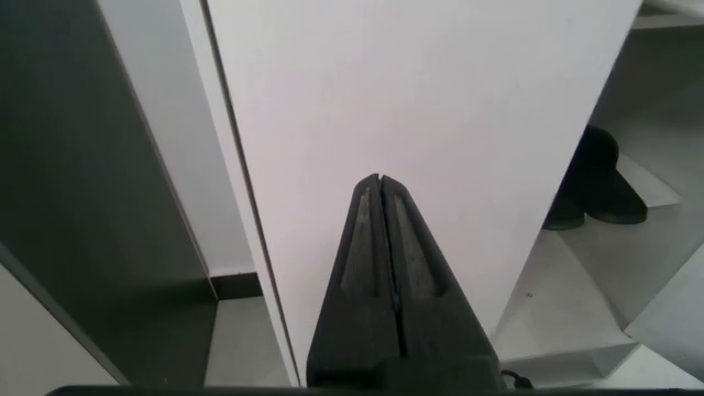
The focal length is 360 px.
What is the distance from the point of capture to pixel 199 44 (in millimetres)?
206

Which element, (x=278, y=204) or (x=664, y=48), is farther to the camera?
(x=664, y=48)

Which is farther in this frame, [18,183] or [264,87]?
[18,183]

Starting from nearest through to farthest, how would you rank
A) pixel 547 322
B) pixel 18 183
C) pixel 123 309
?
1. pixel 18 183
2. pixel 123 309
3. pixel 547 322

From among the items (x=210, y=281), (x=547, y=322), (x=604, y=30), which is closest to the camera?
(x=604, y=30)

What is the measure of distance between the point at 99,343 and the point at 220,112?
0.305 metres

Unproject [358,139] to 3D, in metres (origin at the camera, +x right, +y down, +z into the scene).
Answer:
(0.005, -0.044, 0.251)

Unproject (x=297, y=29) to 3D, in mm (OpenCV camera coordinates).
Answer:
(-30, -98, 203)

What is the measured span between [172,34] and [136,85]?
0.285 feet

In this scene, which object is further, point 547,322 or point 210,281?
point 210,281

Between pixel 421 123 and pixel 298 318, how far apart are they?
0.249 metres

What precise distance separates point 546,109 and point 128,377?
50.4cm

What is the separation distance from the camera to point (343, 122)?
242 millimetres

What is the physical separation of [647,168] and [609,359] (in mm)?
309

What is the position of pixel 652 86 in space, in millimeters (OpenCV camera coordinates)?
(397, -152, 470)

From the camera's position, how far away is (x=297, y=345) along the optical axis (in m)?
0.423

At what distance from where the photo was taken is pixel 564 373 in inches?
23.63

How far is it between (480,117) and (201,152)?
16.93 inches

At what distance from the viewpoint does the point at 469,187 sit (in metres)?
0.289

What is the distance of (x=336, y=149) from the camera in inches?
10.04

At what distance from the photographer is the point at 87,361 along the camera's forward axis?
1.233 ft

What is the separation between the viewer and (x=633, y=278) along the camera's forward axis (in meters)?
0.517

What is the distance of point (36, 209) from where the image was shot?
30.4 cm
